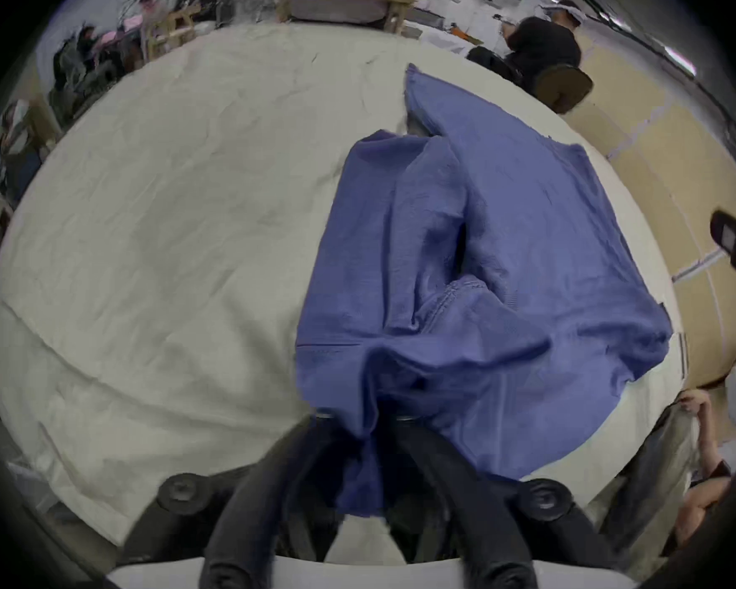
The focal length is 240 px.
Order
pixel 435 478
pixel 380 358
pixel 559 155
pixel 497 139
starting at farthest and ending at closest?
1. pixel 559 155
2. pixel 497 139
3. pixel 380 358
4. pixel 435 478

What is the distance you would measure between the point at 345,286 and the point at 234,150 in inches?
4.95

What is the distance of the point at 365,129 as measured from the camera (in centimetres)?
16.0

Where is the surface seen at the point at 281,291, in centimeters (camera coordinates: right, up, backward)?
(-4.0, 0.2, -10.6)

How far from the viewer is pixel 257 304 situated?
10.2 cm

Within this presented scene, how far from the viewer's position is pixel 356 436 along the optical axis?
0.286 ft

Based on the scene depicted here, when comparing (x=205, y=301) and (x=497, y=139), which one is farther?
(x=497, y=139)

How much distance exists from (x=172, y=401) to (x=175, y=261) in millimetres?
69

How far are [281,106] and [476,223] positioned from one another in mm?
186

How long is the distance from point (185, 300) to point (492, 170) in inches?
9.84

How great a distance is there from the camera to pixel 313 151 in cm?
13.9

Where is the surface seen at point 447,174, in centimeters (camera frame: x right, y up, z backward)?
(4.6, 6.9, -12.2)

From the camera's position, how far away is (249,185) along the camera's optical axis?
0.395ft

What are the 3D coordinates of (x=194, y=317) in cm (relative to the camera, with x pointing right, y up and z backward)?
(-8.2, -1.1, -9.3)

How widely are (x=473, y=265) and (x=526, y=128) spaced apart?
1.187ft

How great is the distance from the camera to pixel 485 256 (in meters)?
0.128

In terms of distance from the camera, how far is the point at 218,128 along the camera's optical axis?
133 mm

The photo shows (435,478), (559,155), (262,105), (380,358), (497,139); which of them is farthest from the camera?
(559,155)

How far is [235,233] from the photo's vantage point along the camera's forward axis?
0.109m

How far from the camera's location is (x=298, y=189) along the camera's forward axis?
0.126 m

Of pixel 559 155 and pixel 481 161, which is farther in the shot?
pixel 559 155

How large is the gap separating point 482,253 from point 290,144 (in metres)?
0.145

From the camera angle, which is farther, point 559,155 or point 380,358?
point 559,155
